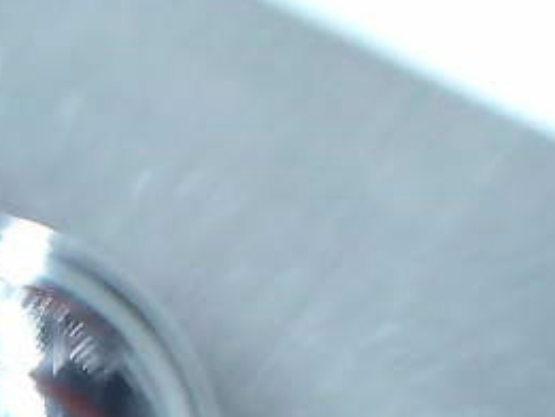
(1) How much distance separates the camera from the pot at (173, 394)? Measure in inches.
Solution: 14.6 inches
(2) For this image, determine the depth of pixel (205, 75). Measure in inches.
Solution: 26.8 inches
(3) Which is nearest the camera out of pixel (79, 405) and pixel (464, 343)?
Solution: Pixel (79, 405)
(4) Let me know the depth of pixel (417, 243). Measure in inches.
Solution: 24.4 inches
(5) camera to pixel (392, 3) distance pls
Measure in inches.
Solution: 28.4 inches
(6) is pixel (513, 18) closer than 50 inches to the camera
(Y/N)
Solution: Y
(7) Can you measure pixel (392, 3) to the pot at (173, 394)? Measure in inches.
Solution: 17.0 inches
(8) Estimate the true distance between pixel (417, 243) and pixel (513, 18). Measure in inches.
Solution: 6.9 inches
